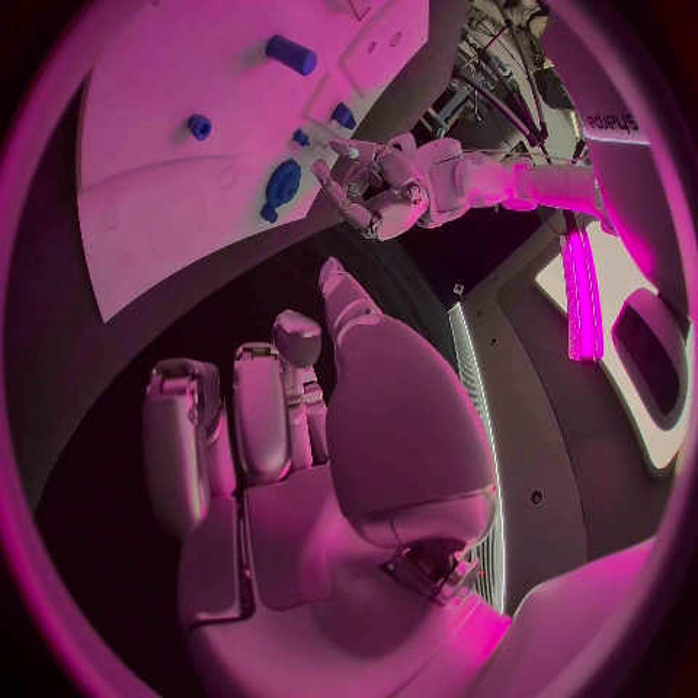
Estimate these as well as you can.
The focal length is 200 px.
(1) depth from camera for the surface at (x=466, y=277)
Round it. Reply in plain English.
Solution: The estimated depth of the surface at (x=466, y=277) from the camera is 2.5 m.
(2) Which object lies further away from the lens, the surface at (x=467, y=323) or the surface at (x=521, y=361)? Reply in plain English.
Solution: Of the surface at (x=467, y=323) and the surface at (x=521, y=361), the one with the larger depth is the surface at (x=467, y=323).
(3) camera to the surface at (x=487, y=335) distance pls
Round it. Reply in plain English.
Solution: The photo places the surface at (x=487, y=335) at a depth of 2.0 m.
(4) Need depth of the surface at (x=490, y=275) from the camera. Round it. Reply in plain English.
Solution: In camera coordinates, the surface at (x=490, y=275) has a depth of 2.4 m.
